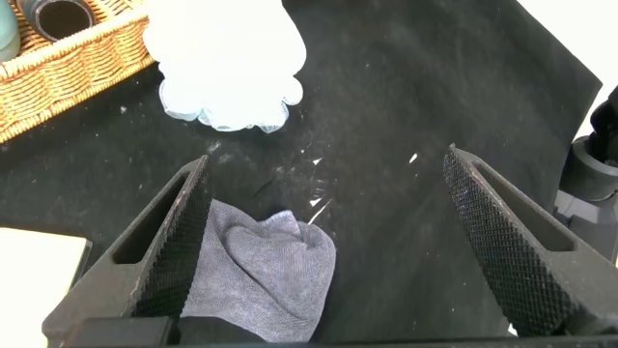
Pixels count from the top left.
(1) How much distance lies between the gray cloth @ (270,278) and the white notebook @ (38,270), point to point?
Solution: 6.2 inches
